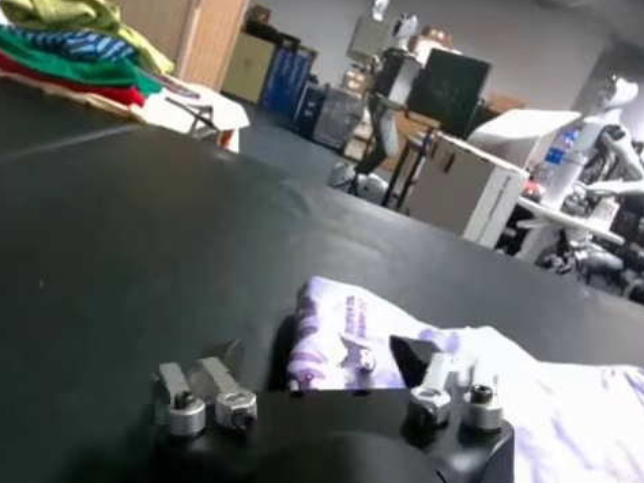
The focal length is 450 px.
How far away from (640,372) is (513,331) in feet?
0.396

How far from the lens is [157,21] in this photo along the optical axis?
1.923 m

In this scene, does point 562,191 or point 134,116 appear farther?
point 562,191

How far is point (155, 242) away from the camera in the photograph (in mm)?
325

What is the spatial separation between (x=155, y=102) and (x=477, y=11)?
6475 millimetres

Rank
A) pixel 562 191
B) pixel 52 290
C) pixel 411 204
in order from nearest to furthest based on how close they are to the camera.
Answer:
1. pixel 52 290
2. pixel 562 191
3. pixel 411 204

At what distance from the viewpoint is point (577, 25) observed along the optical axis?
5869 mm

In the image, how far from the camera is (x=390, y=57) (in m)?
2.945

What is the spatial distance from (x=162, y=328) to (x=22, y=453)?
9.5cm

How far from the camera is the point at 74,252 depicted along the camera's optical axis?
273 millimetres

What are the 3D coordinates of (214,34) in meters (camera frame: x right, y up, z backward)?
(-0.532, 1.020, -2.178)

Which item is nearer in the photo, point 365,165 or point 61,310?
point 61,310

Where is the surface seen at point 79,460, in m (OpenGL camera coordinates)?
(-0.088, -0.080, -0.158)

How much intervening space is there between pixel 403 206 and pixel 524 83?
16.954 ft

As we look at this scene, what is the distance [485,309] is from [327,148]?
572.5 centimetres

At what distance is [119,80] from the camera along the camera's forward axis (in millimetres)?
615

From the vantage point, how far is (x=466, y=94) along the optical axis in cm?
209.6

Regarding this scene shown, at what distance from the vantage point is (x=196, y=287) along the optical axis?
11.51 inches

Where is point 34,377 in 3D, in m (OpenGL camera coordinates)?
(-0.121, -0.057, -0.182)

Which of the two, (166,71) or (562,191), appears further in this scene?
(562,191)

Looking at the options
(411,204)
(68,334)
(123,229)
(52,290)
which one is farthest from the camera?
(411,204)

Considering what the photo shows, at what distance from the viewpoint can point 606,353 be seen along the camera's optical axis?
471 millimetres

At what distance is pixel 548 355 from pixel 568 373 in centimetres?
11.7
